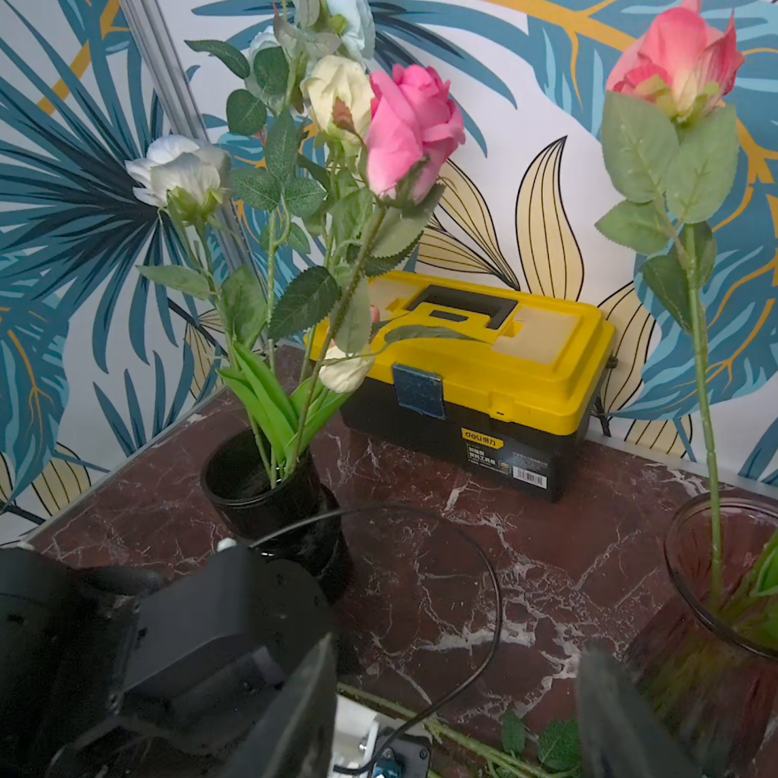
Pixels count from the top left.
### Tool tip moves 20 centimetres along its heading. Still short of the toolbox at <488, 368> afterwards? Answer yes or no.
Yes

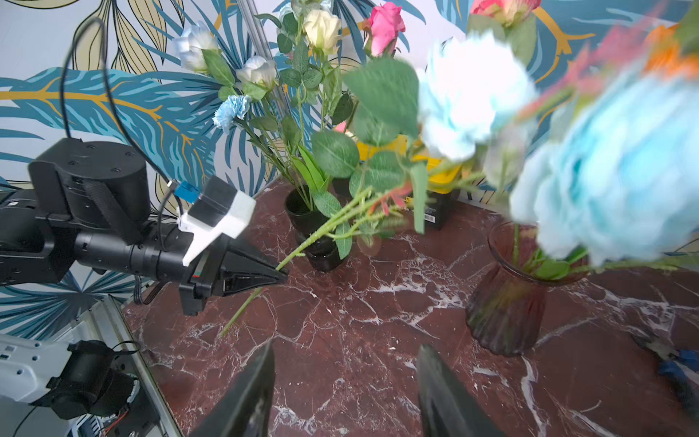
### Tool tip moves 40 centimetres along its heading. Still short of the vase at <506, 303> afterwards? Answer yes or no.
No

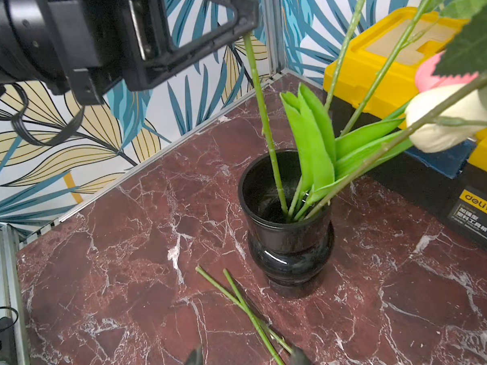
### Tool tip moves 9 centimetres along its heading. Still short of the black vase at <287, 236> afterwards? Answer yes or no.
Yes

